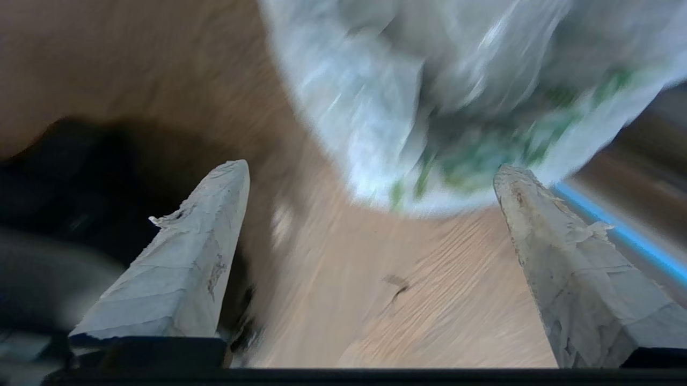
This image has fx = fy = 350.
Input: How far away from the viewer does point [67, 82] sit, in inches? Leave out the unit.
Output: 17.1
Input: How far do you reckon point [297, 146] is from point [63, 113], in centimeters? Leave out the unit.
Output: 31.0
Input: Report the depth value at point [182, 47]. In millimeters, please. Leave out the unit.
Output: 422
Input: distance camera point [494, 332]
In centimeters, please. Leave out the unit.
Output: 75.4
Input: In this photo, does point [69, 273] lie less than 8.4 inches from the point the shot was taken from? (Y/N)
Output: N
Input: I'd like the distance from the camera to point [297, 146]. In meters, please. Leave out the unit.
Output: 0.492
